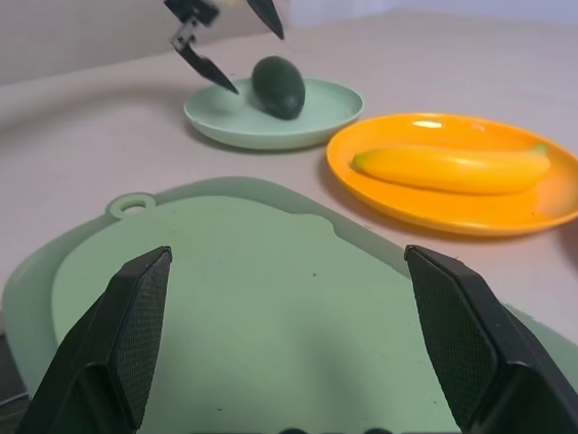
grip width for the avocado:
59 mm
width across the banana:
33 mm
true length of the banana:
142 mm
the yellow plate depth (from camera):
310 mm
